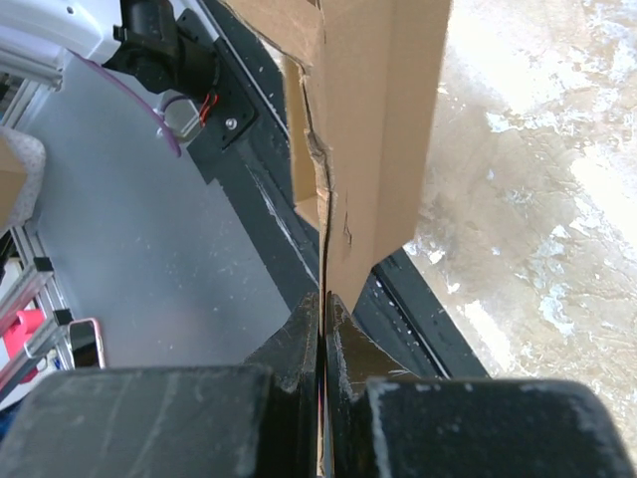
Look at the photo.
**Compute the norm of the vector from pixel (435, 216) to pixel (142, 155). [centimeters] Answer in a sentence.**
Pixel (435, 216) and pixel (142, 155) are 43.9 cm apart.

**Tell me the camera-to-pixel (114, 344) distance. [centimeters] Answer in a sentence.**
Pixel (114, 344) lies at roughly 61.6 cm from the camera.

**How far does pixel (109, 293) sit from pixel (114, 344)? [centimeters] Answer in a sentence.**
Between pixel (114, 344) and pixel (109, 293), the distance is 8.1 cm.

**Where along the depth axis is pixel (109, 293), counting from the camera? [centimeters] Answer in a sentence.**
From the viewpoint of this photo, pixel (109, 293) is 62.0 cm away.

